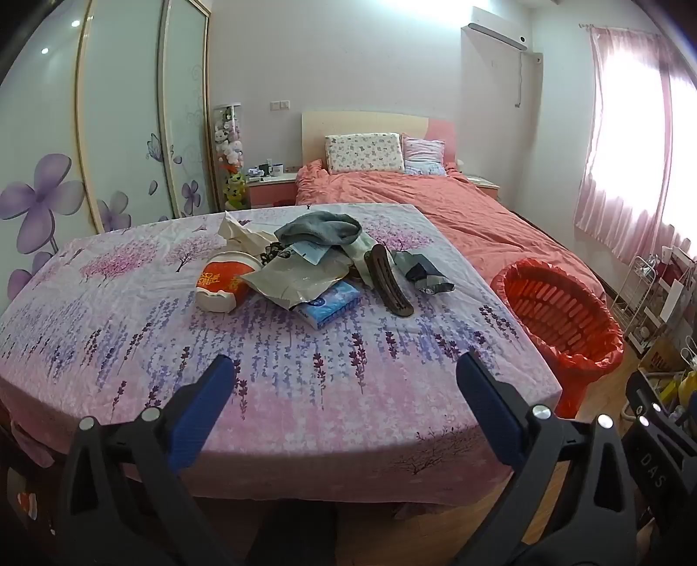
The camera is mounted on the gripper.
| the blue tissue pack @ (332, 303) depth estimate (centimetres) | 31 |
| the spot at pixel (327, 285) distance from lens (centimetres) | 33 |
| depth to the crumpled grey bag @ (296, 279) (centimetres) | 31 |
